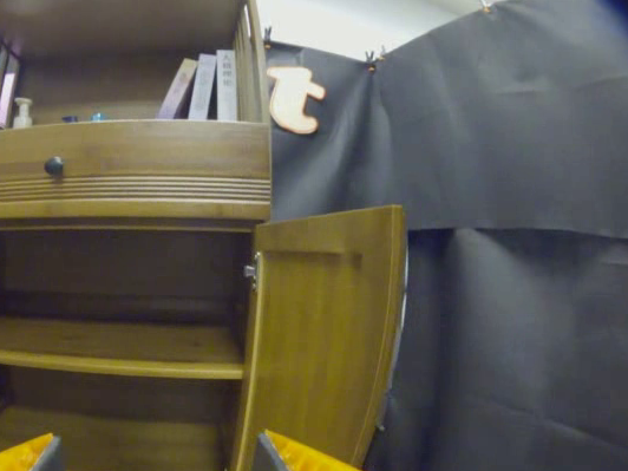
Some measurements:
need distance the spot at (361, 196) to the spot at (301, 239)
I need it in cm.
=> Roughly 90.9 cm.
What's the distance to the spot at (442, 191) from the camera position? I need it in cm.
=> 105.0 cm or so.
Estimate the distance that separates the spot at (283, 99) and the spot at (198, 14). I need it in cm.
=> It's about 45.8 cm.
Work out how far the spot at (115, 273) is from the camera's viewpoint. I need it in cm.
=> 75.7 cm.
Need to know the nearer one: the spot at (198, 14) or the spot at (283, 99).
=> the spot at (198, 14)
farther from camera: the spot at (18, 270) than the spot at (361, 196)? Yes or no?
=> No.
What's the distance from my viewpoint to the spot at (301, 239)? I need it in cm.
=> Roughly 36.3 cm from the viewpoint.
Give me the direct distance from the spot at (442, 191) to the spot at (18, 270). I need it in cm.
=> I get 113.1 cm.
